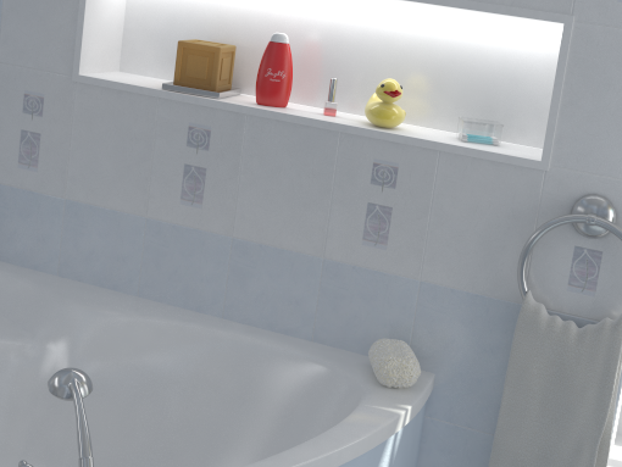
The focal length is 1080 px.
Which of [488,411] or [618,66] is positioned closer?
[618,66]

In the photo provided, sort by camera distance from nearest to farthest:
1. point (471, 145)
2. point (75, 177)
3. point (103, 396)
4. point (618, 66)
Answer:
1. point (618, 66)
2. point (471, 145)
3. point (103, 396)
4. point (75, 177)

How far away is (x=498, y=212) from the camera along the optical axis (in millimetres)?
2517

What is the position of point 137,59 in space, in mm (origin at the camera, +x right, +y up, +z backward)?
(-486, 489, -3020)

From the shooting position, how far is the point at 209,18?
2.91m

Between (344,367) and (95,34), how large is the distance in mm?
1114

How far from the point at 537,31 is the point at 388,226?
599 mm

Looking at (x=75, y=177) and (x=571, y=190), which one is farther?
(x=75, y=177)

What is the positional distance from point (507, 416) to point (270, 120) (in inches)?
36.0

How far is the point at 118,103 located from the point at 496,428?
4.15 feet

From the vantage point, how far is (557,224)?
7.94 ft

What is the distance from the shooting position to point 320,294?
2.73 m

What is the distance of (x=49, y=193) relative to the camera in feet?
9.76

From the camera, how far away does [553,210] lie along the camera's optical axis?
247 cm

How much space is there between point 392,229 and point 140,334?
692mm

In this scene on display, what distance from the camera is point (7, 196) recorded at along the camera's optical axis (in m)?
3.03

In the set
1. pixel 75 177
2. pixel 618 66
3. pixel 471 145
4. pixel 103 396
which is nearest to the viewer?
pixel 618 66

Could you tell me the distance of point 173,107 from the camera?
9.14ft

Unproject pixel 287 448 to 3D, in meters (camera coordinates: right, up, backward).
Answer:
(-0.06, -0.51, -2.63)

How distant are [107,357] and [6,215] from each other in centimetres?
58

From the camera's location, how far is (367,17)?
2748mm

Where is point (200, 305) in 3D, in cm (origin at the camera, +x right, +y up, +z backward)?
(-29, -19, -286)
